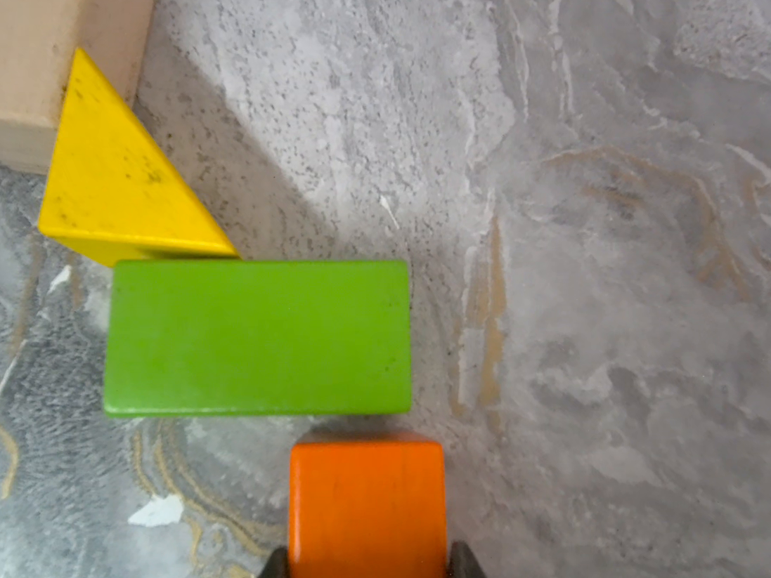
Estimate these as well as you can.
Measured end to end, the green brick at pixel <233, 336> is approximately 2.3 in.
